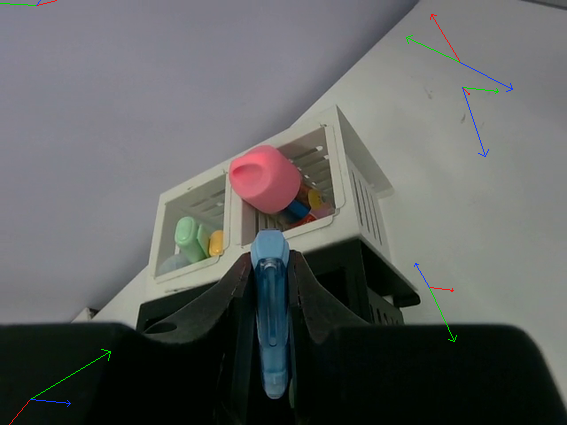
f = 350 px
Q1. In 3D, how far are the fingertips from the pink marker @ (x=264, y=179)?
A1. 3.5 in

